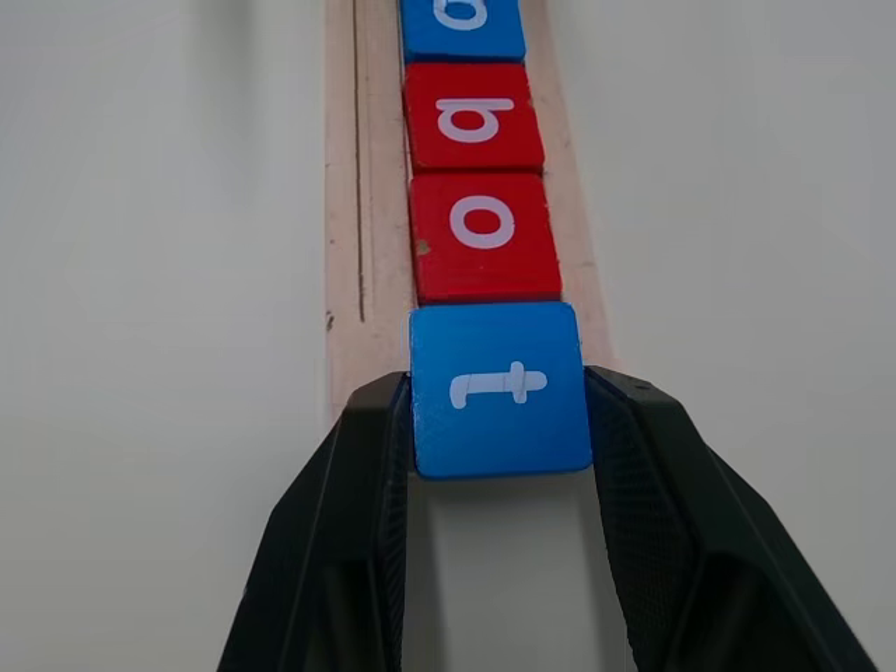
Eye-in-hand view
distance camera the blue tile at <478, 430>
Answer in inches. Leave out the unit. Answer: 3.6
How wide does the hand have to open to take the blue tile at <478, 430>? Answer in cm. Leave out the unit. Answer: 3.0
